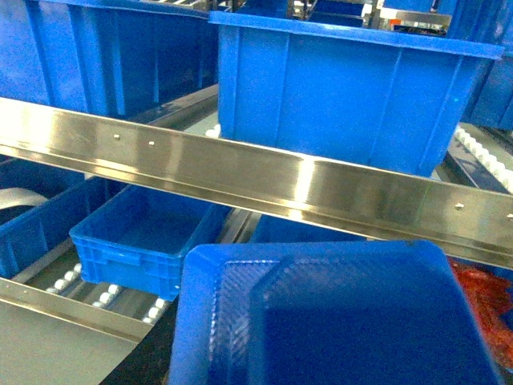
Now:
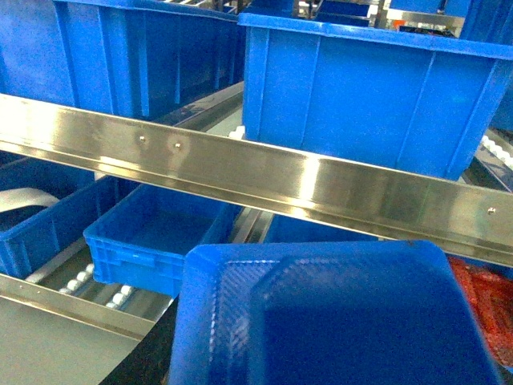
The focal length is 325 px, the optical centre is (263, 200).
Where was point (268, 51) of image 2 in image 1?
[239, 49]
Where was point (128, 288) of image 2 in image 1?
[115, 287]
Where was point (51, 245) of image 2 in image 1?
[39, 244]
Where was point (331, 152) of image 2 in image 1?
[304, 150]
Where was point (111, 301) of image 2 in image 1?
[98, 301]
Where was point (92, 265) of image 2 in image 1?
[80, 265]
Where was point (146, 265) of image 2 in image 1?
[132, 264]
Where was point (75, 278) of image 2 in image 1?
[63, 278]
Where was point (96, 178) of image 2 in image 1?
[85, 179]
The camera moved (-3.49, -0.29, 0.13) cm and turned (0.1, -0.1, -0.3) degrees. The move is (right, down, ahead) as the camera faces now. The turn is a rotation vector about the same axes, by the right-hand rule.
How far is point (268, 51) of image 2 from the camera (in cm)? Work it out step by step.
Match in image 1: (239, 49)
Lens distortion: small
Without the rotation = (239, 49) rotated by (-0.1, 0.1, 0.3) degrees = (240, 50)
Parallax in x = 240 − 268 = -28 px
Pixels from centre = 240 − 263 = -23 px
Depth = (focal length × move right − pixels from centre × move ahead) / parallax = (325 × (-3.49) − (-23) × 0.13) / (-28) = (-1134.25 − (-2.99)) / (-28) = -1131.26 / (-28) = 40.4 cm
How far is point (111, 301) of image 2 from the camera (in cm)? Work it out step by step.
Match in image 1: (98, 301)
Lens distortion: small
Without the rotation = (98, 301) rotated by (-0.1, 0.1, 0.3) degrees = (98, 301)
Parallax in x = 98 − 111 = -13 px
Pixels from centre = 98 − 263 = -165 px
Depth = (focal length × move right − pixels from centre × move ahead) / parallax = (325 × (-3.49) − (-165) × 0.13) / (-13) = (-1134.25 − (-21.45)) / (-13) = -1112.8 / (-13) = 85.6 cm
